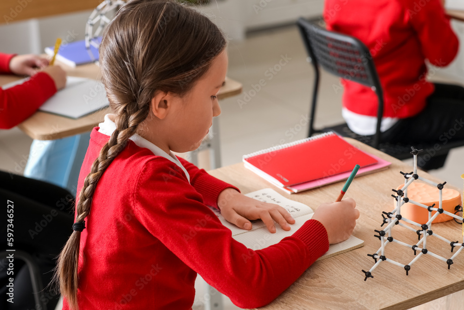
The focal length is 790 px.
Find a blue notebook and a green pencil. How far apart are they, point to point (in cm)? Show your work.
Blue notebook: pixel (75, 53), depth ≈ 212.4 cm
Green pencil: pixel (348, 182), depth ≈ 118.5 cm
Offset in the image plane ≈ 67.2 cm
Depth offset = 212.4 − 118.5 = 93.9 cm
Distance = √(offset in the image plane² + depth offset²) = √(67.2² + 93.9²) = 115.5 cm
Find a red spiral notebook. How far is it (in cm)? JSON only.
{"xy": [311, 162], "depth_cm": 140.5}
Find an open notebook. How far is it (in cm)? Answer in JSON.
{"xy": [273, 238], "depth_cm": 120.0}
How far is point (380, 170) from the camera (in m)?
1.39
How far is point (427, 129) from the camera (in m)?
1.98
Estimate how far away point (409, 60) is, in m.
1.99
